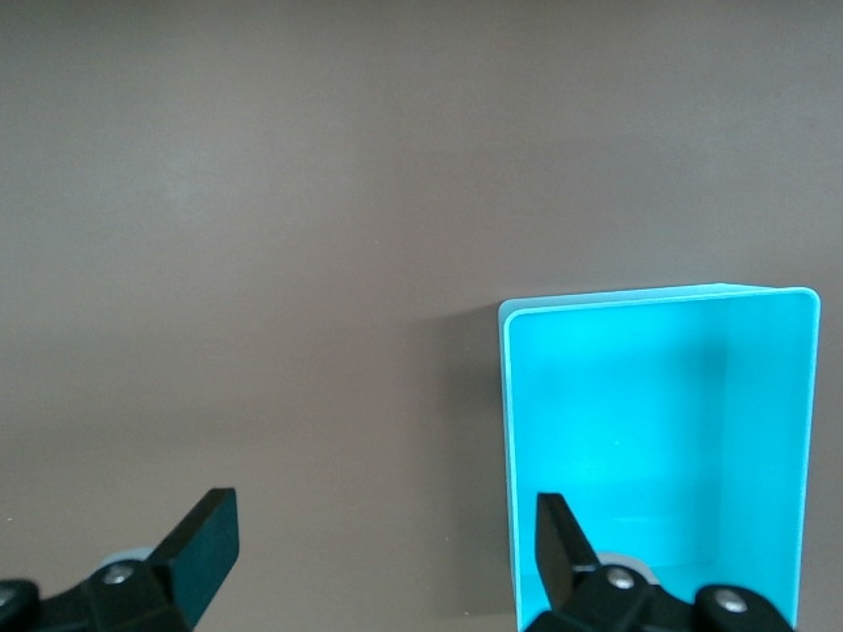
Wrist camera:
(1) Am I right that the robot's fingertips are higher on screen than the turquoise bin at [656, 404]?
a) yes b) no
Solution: b)
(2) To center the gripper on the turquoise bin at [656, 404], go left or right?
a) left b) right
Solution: b)
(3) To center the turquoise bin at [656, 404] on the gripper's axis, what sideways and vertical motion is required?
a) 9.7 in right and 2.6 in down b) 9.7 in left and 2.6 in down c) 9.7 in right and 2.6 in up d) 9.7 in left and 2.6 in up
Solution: a)
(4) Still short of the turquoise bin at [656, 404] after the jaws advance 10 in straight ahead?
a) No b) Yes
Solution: b)
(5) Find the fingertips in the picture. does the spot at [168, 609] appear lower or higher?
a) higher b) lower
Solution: b)
